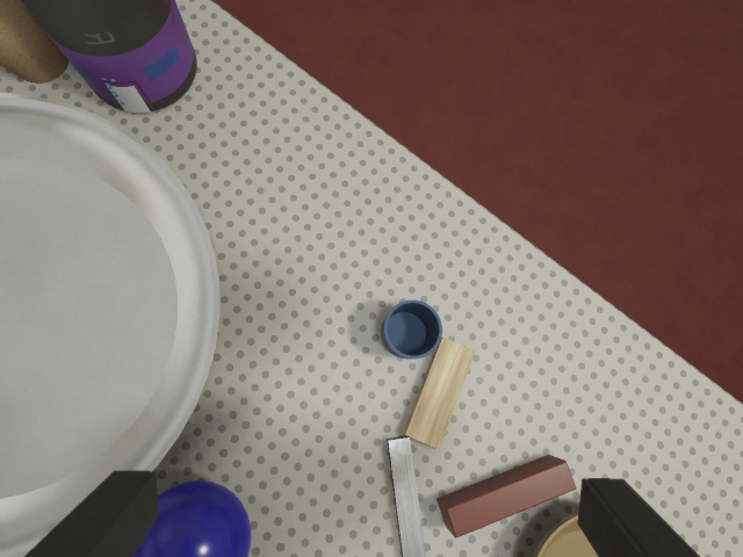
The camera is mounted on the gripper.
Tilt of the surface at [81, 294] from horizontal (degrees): 0 deg
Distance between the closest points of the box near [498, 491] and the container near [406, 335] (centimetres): 9 centimetres
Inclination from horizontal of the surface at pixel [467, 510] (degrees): 0 deg
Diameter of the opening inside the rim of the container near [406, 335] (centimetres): 3 centimetres
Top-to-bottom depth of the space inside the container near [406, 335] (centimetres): 3 centimetres
